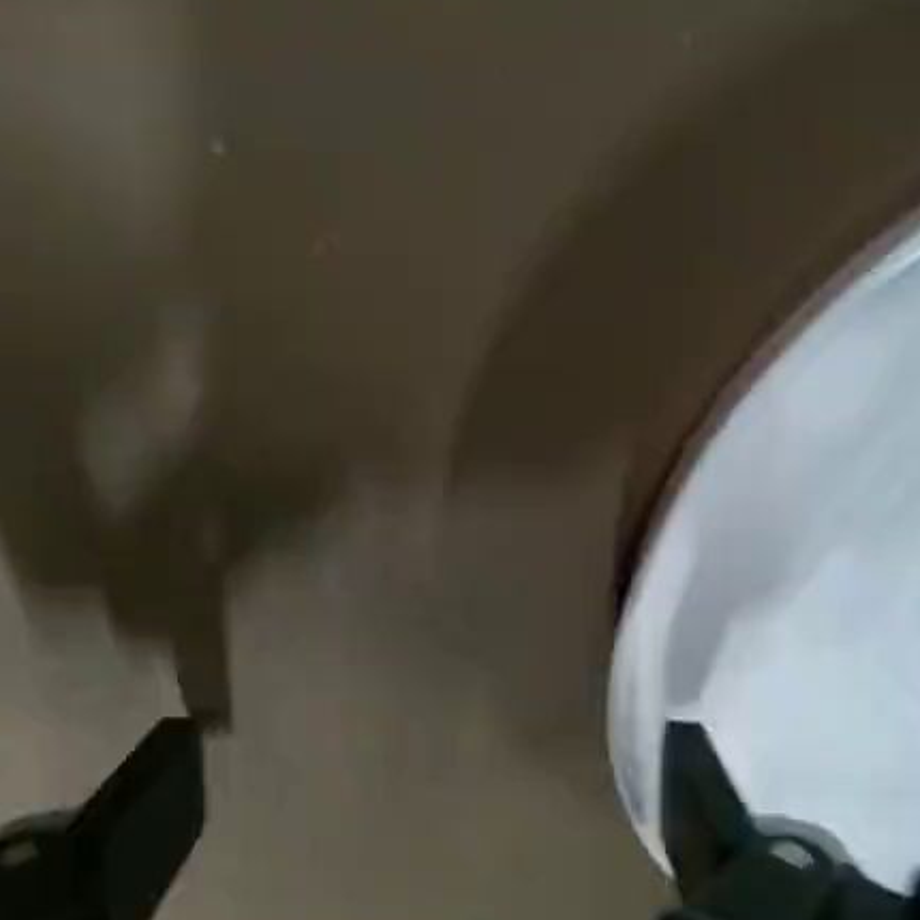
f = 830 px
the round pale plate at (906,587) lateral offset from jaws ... Right: 3.3 in.
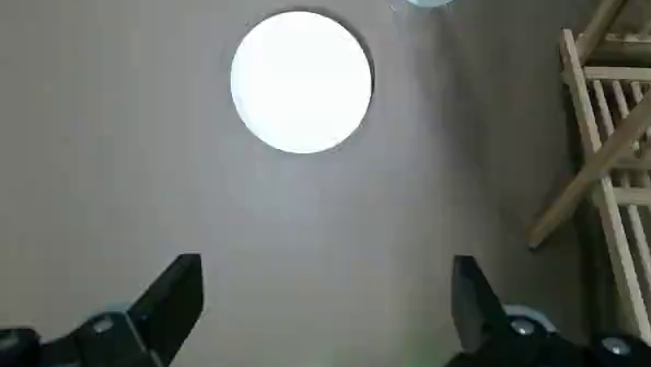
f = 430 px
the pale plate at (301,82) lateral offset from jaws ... Left: 2.6 in.
